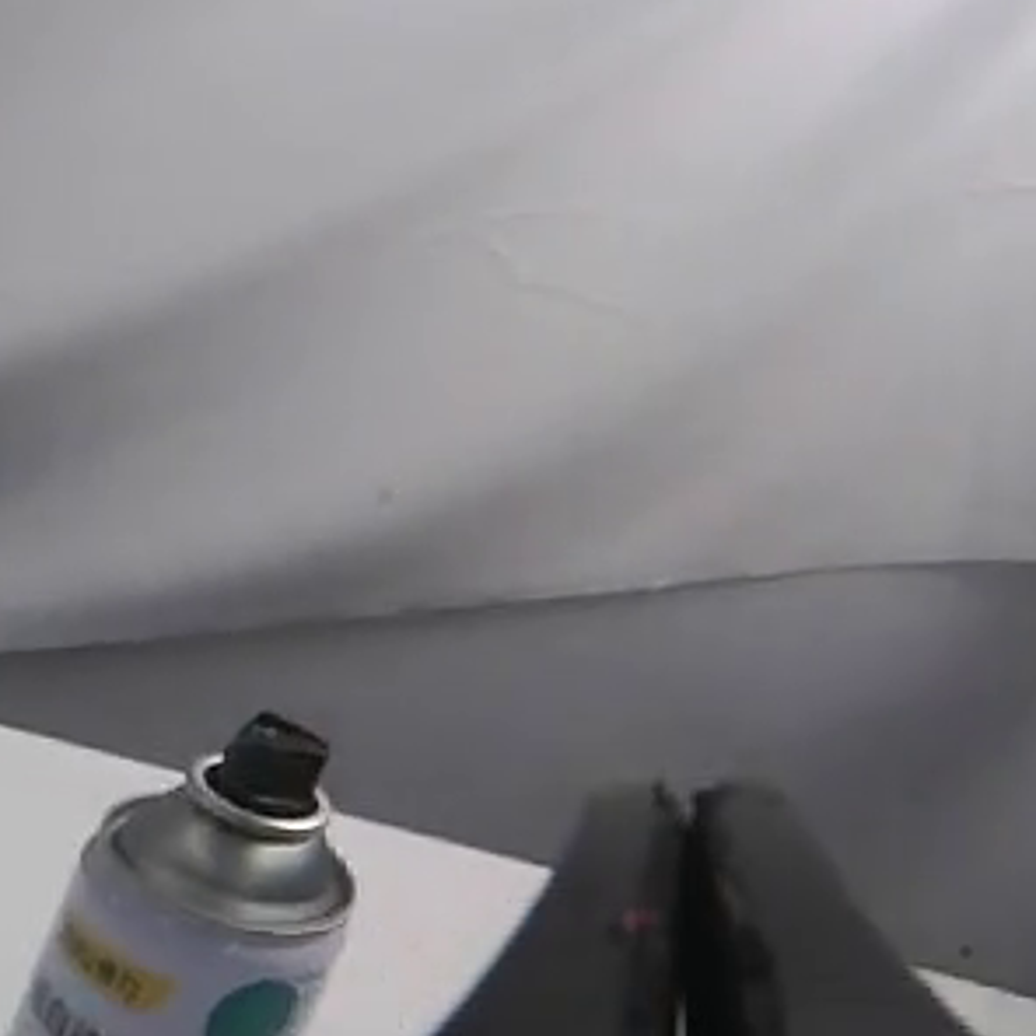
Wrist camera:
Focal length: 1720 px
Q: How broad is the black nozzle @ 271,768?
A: 2.1cm
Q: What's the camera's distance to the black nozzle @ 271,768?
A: 36.7cm
